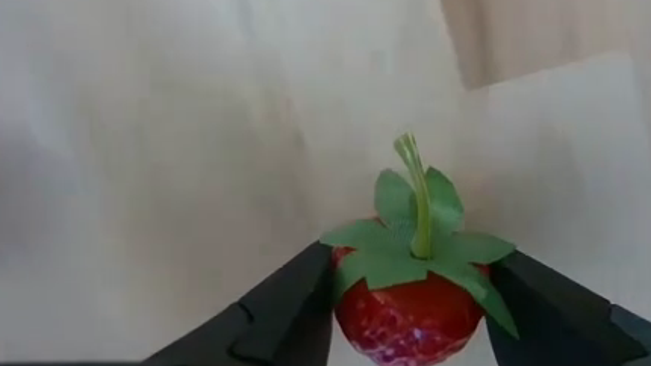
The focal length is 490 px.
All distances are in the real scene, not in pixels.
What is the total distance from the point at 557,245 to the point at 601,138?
0.03 metres

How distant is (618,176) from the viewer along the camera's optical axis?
111 mm

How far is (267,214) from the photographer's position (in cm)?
10.8

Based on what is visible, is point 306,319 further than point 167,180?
No

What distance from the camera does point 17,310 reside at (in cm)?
10.8

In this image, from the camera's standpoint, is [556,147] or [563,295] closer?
[563,295]

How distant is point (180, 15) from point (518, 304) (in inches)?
3.42

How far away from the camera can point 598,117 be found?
0.11 metres

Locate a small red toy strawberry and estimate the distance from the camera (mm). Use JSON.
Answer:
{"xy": [406, 316], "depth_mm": 87}

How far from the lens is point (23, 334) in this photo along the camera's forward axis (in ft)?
0.35

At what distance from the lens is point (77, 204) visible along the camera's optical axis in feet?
0.35

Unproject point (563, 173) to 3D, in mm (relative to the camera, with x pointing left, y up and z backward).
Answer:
(-56, 2, -111)

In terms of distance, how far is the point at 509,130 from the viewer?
0.11 meters

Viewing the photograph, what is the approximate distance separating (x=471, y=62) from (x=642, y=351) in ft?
0.23

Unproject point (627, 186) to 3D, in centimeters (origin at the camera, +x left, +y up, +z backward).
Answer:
(-7.3, -0.1, -11.2)

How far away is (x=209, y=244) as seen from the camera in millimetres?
108

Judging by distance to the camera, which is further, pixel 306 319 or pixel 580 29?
pixel 580 29

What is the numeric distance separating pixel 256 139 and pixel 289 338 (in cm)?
5.1
